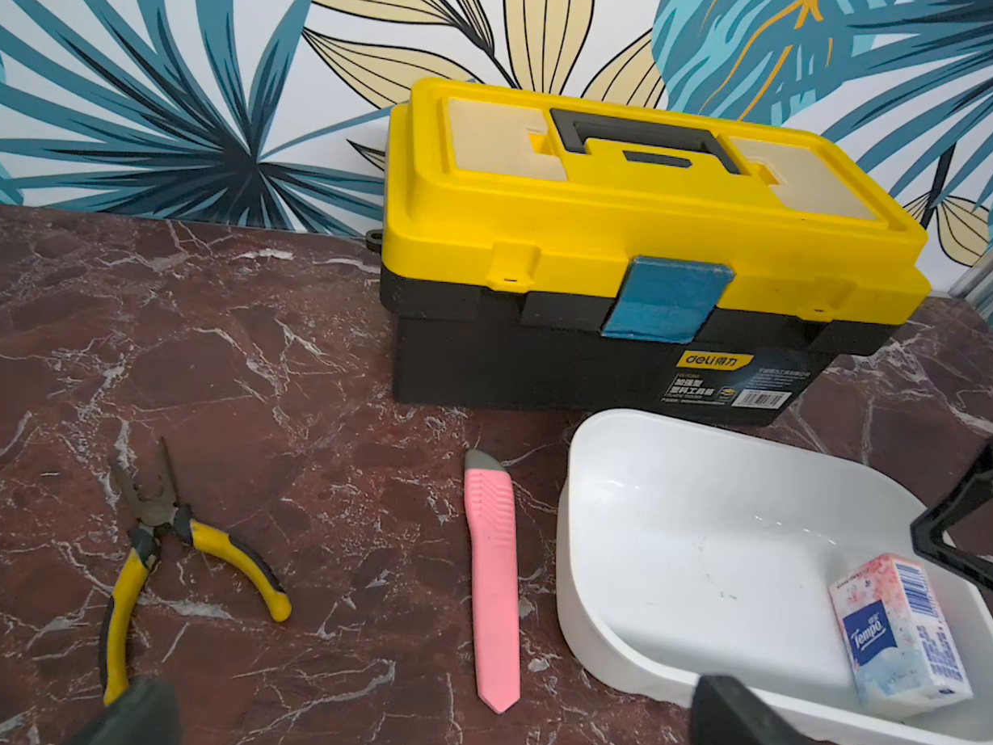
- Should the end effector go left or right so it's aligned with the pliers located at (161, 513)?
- left
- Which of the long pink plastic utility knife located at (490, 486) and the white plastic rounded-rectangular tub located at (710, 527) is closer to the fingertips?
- the long pink plastic utility knife
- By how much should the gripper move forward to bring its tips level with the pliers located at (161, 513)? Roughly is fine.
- 21 cm
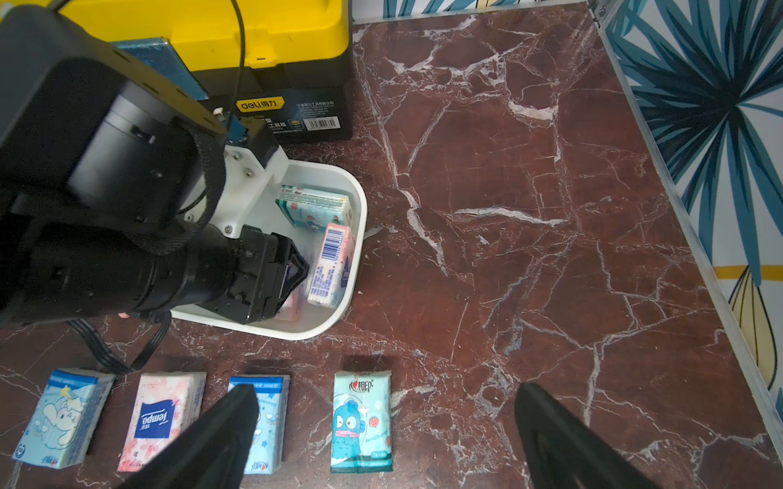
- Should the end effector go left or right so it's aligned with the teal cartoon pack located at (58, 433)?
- left
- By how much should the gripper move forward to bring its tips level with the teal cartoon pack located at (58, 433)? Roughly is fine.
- 9 cm
